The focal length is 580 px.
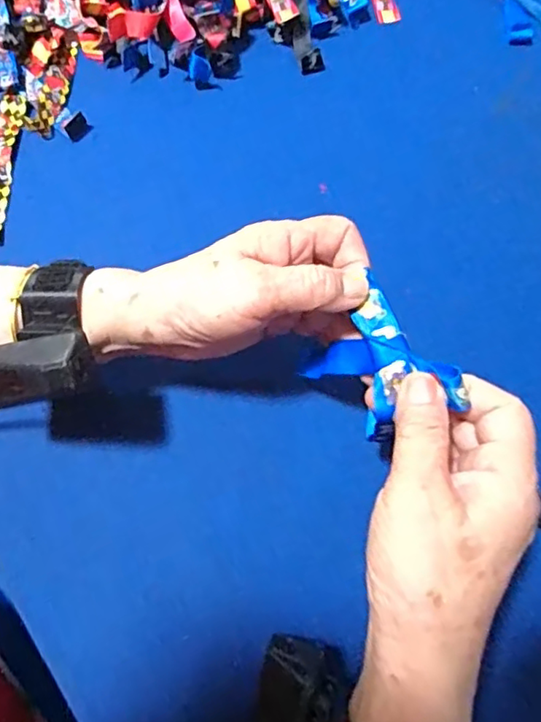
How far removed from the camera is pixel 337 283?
0.305 meters

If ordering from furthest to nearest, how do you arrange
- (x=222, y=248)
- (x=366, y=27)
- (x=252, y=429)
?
(x=366, y=27) > (x=252, y=429) > (x=222, y=248)

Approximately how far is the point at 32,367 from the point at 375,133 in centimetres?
35.0

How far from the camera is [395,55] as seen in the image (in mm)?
500

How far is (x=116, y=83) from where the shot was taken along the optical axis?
45.7 centimetres

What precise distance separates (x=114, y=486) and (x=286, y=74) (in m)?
0.362

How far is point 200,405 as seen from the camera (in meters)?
0.396

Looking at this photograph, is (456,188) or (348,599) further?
(456,188)

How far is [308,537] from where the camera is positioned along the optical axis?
0.373 m

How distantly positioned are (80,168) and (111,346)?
192 mm

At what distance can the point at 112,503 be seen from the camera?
0.374 metres

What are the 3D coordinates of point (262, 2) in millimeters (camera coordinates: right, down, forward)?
(-6, -313, 475)

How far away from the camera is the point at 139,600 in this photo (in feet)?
1.170

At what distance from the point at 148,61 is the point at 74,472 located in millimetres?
333

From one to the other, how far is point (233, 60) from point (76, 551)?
39.2 centimetres

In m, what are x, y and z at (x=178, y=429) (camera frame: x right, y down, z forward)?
(-0.061, 0.045, 0.392)

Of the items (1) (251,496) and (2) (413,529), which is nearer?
(2) (413,529)

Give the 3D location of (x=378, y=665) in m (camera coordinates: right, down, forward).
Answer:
(0.045, 0.129, 0.275)

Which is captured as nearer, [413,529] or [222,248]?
[413,529]

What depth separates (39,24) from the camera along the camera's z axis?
0.437 m

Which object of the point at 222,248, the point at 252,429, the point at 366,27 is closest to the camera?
the point at 222,248

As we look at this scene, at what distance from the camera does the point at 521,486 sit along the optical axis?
273mm

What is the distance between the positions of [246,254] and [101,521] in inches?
7.56
